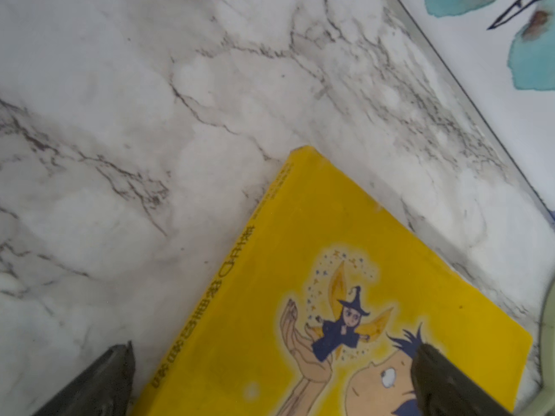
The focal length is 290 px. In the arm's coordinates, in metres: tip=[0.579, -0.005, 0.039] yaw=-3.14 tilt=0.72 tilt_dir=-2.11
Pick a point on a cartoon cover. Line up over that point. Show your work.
Cartoon cover: pixel (233, 354)
Where the gripper would land: (247, 338)
Offset right in the image ~ -0.006 m
Offset up in the image ~ -0.004 m
Image right, in the arm's axes = (cos(yaw), sin(yaw)) = (cos(-3.14), sin(-3.14)) = (-1.000, -0.002)
Image up, in the arm's axes = (-sin(yaw), cos(yaw)) = (0.002, -1.000)
Move = offset right * image right + offset up * image up = -0.006 * (-1.000, -0.002) + (-0.004) * (0.002, -1.000) = (0.006, 0.004) m
New position = tip + move = (0.579, -0.005) + (0.006, 0.004) = (0.585, -0.001) m
Length of the move = sqrt(0.006**2 + 0.004**2) = 0.007 m
Lined up before the move (within 0.02 m)? 0.007 < 0.02, so yes
